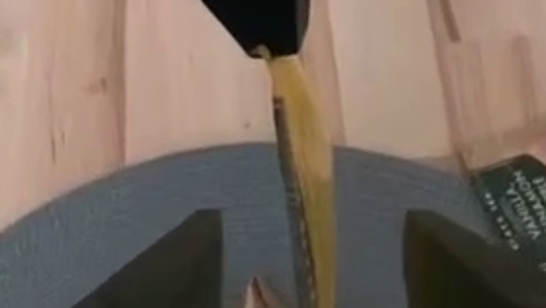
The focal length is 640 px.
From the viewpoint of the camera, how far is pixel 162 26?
286 mm

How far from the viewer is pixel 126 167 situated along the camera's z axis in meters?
0.263

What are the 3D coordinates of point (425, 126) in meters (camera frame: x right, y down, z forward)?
(0.062, -0.011, 0.260)

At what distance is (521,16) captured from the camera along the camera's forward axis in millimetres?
274

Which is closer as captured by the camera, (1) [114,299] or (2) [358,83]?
(1) [114,299]

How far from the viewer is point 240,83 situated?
0.273 metres

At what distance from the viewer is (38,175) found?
0.870ft

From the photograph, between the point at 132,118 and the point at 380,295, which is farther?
the point at 132,118

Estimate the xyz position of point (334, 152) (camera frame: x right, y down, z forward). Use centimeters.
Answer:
(2.5, -0.1, 25.7)

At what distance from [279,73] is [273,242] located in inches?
5.67

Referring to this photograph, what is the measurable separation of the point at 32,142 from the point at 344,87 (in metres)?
0.136

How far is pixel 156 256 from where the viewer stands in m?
0.085

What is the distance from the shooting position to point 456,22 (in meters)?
0.275

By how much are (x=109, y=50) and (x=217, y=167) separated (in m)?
0.078

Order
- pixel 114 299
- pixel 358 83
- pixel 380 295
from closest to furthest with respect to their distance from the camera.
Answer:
pixel 114 299
pixel 380 295
pixel 358 83

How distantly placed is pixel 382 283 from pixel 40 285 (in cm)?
13.1

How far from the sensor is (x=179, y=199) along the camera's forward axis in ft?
0.837

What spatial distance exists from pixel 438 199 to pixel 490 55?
0.068 meters

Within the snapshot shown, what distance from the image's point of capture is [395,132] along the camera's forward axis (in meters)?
0.260

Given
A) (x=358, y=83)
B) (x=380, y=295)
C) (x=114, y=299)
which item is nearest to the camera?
(x=114, y=299)

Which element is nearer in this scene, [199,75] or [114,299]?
[114,299]

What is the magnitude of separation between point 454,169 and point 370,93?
0.152 feet

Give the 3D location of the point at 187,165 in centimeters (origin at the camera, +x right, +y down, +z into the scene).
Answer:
(-3.5, 0.5, 25.9)
